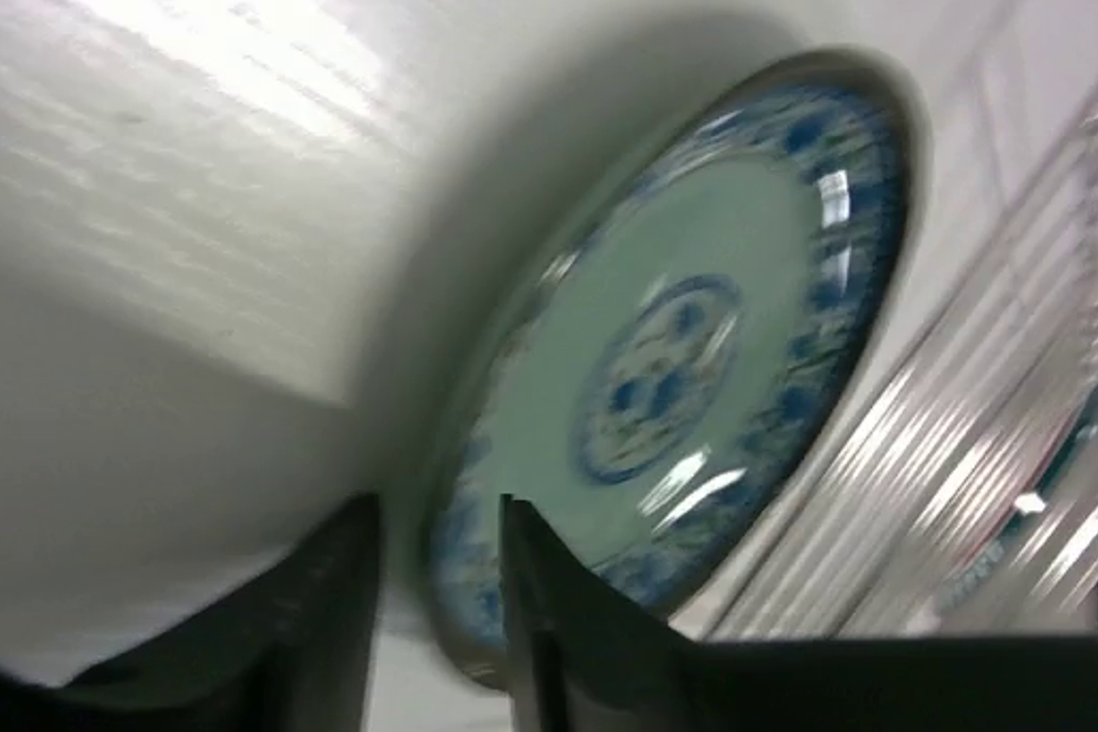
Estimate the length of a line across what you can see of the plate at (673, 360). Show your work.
Actual size ~ 14.7 cm
Edge pixels: (463, 663), (869, 67)
Apparent size = sqrt((869 - 463)**2 + (663 - 67)**2) = 721 px
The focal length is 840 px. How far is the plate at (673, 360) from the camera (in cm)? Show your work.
Depth = focal length * actual size / apparent size = 840 * 14.7 / 721 = 17.1 cm
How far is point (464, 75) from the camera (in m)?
0.114
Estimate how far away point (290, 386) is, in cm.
12.2
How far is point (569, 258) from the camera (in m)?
0.140
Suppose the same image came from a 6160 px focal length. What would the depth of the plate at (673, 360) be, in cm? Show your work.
Depth = focal length * actual size / apparent size = 6160 * 14.7 / 721 = 125.6 cm
